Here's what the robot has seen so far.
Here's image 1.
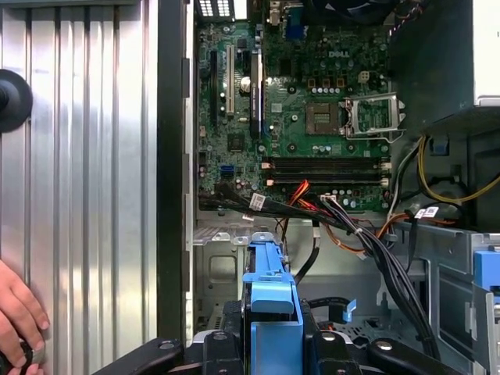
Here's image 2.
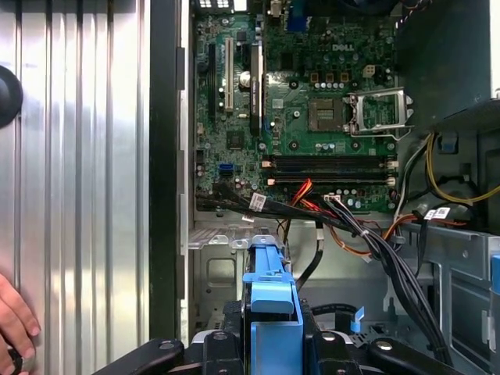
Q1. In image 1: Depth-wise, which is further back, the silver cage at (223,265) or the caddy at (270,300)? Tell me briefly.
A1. That's the silver cage.

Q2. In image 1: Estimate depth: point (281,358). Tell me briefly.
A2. Point (281,358) sits about 119 mm away.

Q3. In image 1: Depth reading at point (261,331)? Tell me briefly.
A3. 120 mm.

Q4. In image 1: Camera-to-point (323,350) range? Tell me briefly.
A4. It's roughly 99 mm from the lens.

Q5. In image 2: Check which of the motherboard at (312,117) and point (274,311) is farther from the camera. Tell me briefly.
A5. The motherboard at (312,117) is the more distant one.

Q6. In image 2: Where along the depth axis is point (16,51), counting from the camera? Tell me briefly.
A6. Around 396 mm.

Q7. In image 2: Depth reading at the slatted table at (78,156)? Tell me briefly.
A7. Its depth is about 392 mm.

